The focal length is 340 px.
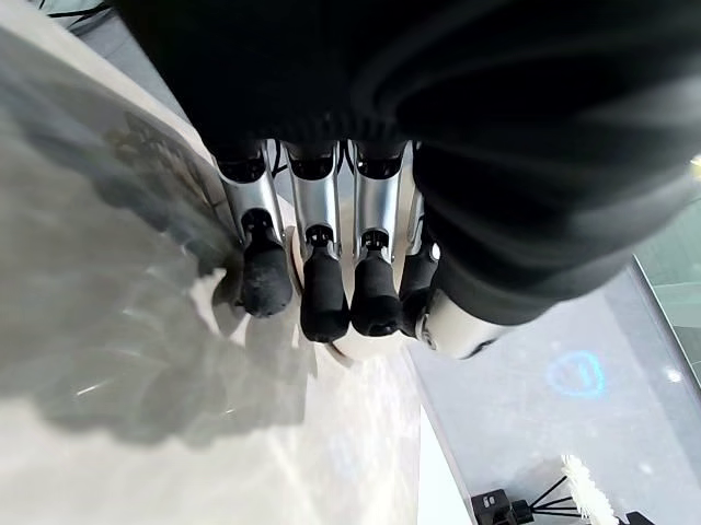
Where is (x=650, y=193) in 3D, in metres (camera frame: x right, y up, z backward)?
(0.037, 0.011, -0.044)

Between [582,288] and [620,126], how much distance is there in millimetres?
35

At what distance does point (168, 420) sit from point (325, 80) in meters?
0.07

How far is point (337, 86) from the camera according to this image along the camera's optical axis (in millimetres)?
63

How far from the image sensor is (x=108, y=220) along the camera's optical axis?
7.2 centimetres

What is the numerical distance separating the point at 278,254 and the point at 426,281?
57mm

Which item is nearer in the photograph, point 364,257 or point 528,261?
point 528,261

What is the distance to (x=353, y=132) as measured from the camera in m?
0.07

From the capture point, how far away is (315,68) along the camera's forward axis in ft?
0.20

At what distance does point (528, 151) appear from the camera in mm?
46

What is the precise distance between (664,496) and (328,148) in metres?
0.62

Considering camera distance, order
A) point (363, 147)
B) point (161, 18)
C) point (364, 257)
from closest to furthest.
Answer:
point (161, 18) → point (363, 147) → point (364, 257)

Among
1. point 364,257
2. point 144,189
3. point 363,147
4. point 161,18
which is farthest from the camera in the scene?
point 364,257

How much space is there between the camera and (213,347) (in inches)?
3.13

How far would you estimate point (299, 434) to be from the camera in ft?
0.34

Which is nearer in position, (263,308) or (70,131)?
(70,131)

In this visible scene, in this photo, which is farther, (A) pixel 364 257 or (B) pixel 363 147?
(A) pixel 364 257

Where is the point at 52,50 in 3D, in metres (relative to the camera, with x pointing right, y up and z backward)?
(-0.071, 0.054, -0.078)

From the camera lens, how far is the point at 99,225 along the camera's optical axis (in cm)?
6.9

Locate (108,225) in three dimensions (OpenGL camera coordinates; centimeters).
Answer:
(-5.2, 1.2, -7.1)

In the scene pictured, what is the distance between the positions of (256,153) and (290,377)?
74mm

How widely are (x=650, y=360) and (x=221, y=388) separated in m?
0.56

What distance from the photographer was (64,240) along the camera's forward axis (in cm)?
5.3
